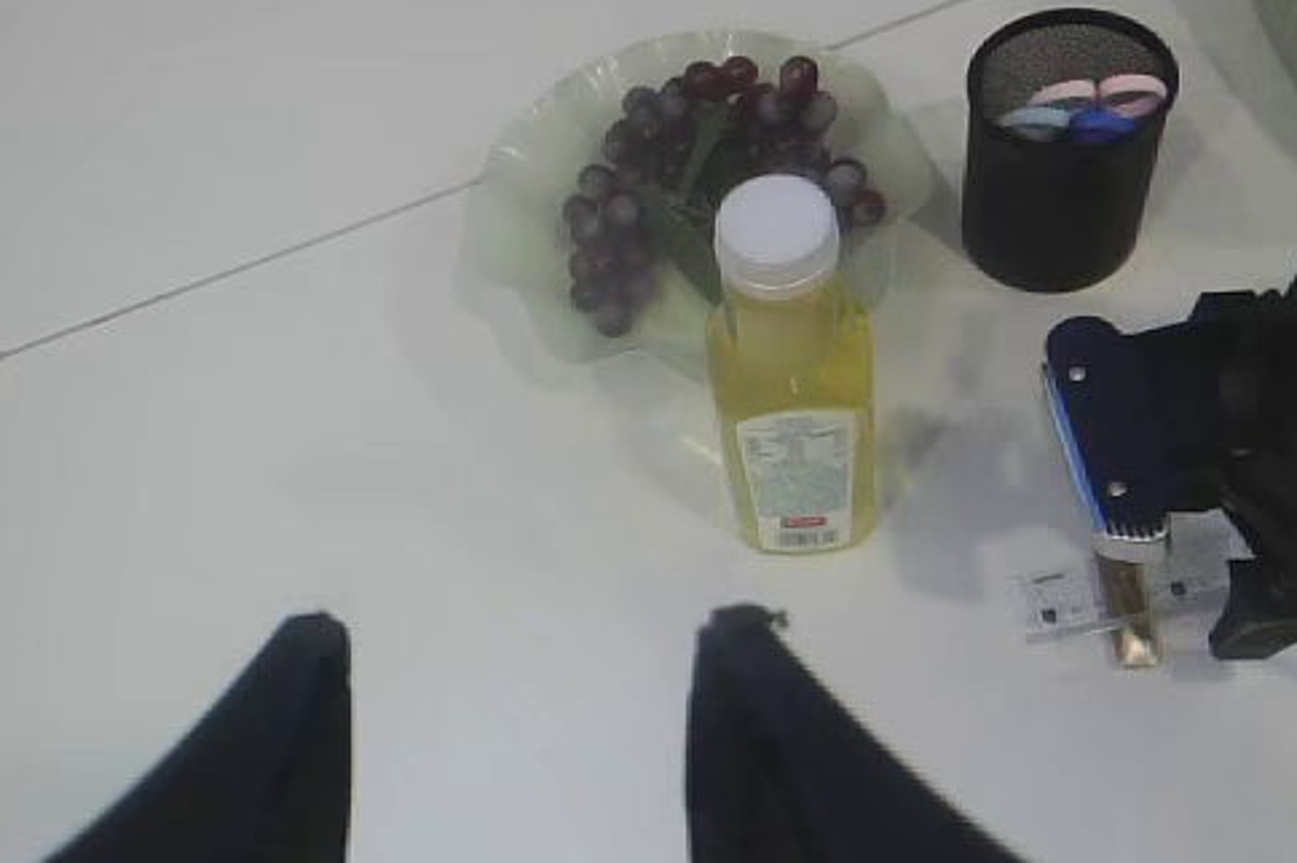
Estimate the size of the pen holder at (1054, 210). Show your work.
True size ≈ 12.6 cm
Opposite edges: (1063, 289), (1076, 8)
Size in the image = √((1076 − 1063)² + (289 − 8)²) = 281 px
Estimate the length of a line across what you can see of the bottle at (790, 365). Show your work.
True size ≈ 5.7 cm
Opposite edges: (711, 366), (872, 364)
Size in the image = √((872 − 711)² + (366 − 364)²) = 161 px
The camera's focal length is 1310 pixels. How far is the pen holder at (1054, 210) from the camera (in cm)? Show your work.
Distance = focal length × true size ÷ size in the image = 1310 × 12.6 ÷ 281 = 58.7 cm
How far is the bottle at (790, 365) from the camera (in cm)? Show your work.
Distance = focal length × true size ÷ size in the image = 1310 × 5.7 ÷ 161 = 46.4 cm
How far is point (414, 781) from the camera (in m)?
0.569
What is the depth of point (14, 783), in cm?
61.5
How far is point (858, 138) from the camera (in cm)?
64.6
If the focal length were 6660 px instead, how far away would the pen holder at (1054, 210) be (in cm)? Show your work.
Distance = focal length × true size ÷ size in the image = 6660 × 12.6 ÷ 281 = 298.6 cm
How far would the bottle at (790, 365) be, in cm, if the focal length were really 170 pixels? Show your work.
Distance = focal length × true size ÷ size in the image = 170 × 5.7 ÷ 161 = 6.0 cm
